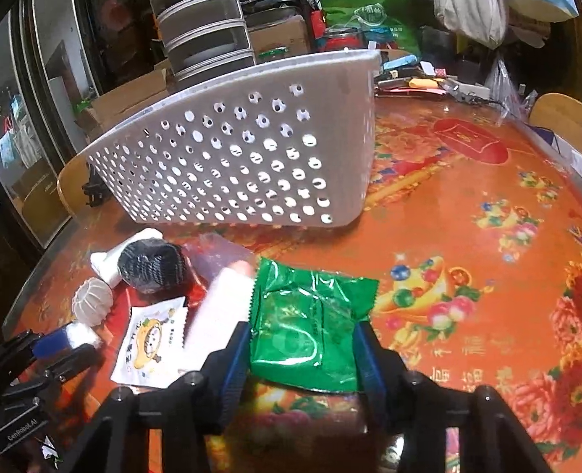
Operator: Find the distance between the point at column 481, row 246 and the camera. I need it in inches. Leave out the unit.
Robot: 6.0
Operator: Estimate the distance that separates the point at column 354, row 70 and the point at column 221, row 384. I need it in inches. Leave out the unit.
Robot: 5.6
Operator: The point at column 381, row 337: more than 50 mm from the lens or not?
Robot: Yes
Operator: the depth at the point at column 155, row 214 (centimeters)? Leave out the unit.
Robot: 24.1
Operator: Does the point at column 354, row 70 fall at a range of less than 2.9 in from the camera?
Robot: No
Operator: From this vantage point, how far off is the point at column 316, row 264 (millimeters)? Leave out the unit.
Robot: 178
